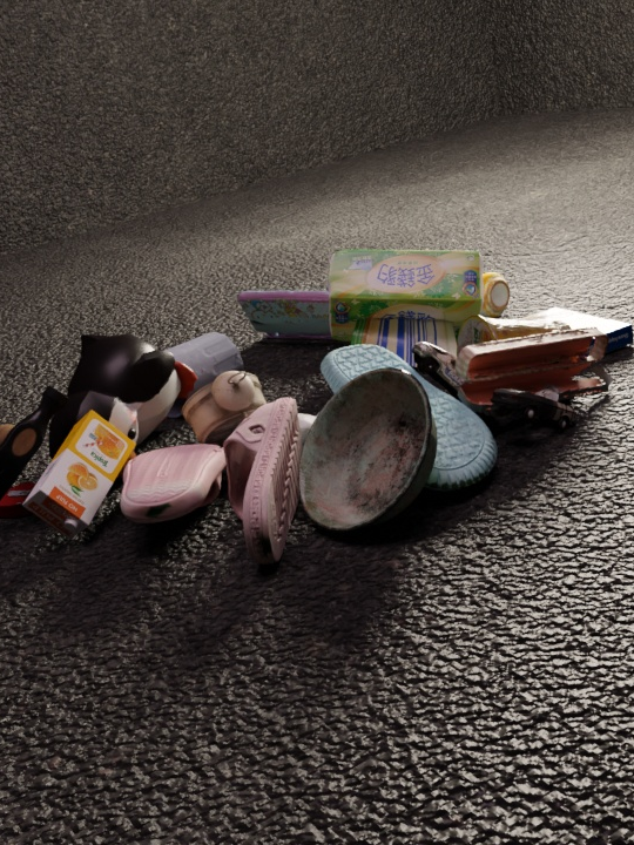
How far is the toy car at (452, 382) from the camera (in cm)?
112.2
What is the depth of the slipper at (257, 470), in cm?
99.7
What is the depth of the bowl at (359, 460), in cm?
96.4
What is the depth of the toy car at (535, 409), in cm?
105.8
